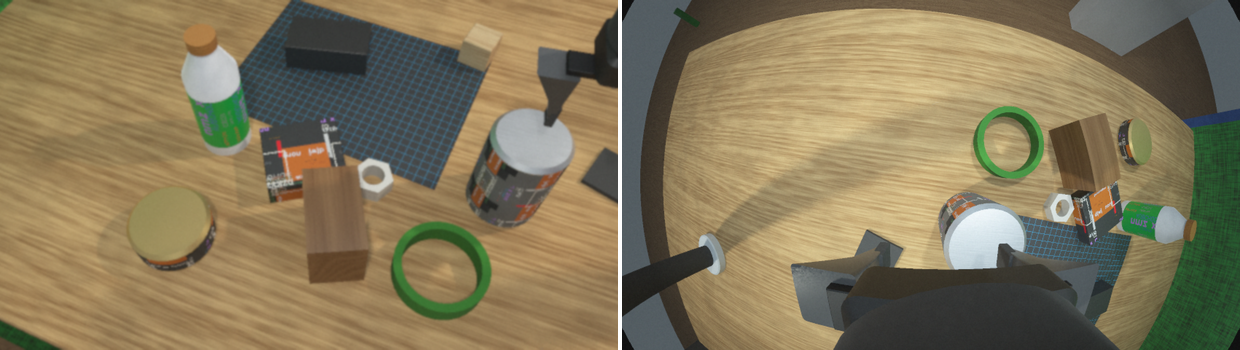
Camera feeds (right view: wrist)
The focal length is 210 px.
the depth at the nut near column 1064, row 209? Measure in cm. 26.9cm
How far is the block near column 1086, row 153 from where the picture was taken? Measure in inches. 8.1in
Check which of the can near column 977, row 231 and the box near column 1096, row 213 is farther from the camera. the box
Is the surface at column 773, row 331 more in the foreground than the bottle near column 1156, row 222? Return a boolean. false
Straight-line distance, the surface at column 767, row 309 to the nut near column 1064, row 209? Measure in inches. 21.9in
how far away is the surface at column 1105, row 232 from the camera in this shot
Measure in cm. 24.7cm
